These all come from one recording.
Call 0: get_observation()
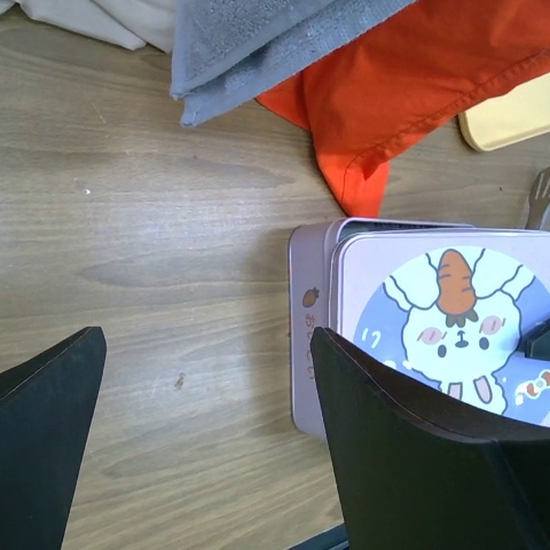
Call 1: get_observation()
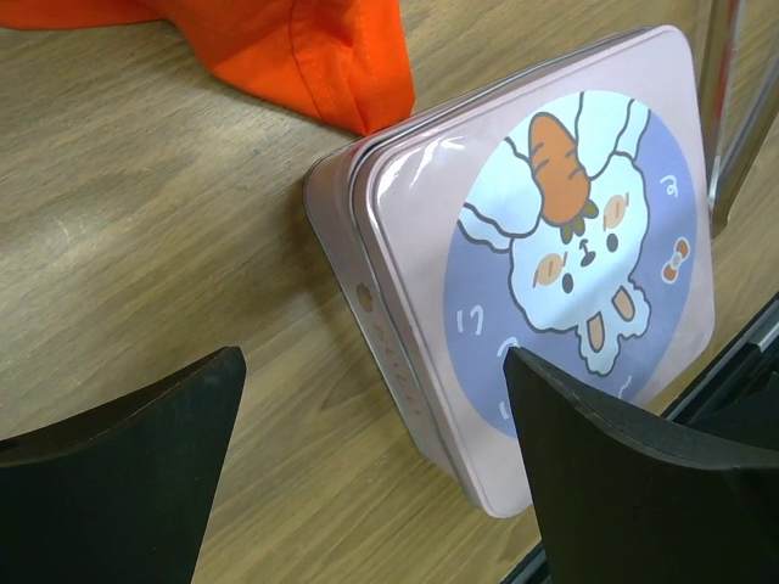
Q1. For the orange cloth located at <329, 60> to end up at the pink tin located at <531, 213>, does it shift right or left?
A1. right

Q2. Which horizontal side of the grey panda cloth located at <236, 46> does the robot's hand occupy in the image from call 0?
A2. left

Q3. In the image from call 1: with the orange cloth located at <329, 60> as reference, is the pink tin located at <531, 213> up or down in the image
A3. down

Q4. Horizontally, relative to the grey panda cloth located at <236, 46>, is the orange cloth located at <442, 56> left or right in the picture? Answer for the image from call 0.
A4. right

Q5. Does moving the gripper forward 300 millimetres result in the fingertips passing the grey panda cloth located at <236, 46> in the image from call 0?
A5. yes

